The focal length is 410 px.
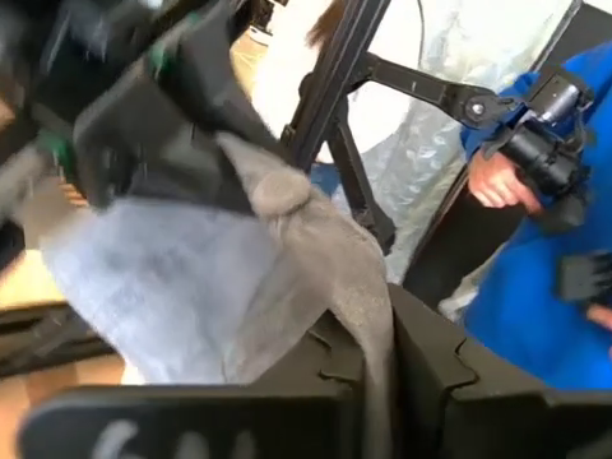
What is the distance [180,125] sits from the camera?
151 millimetres

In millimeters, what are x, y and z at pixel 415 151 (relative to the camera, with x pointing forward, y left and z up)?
(2242, -606, 434)

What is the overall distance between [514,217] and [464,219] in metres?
0.284

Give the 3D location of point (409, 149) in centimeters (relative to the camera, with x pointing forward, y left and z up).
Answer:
(225.7, -58.1, 44.3)

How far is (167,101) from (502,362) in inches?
5.18

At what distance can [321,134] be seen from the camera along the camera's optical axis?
433mm

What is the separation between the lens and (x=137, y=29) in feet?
0.502

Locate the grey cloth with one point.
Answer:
[227, 281]

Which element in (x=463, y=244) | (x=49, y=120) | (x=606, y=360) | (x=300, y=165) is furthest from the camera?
(x=463, y=244)

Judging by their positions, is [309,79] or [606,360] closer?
[309,79]

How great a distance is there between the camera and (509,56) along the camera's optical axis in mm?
1871

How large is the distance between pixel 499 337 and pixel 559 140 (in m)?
0.347

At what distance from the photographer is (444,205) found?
7.178 feet

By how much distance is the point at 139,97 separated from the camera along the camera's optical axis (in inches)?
5.44

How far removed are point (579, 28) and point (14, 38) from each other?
7.135 ft

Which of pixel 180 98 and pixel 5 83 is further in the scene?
pixel 180 98

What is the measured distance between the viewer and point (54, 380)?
1.412 ft

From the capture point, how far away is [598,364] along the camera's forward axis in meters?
0.560
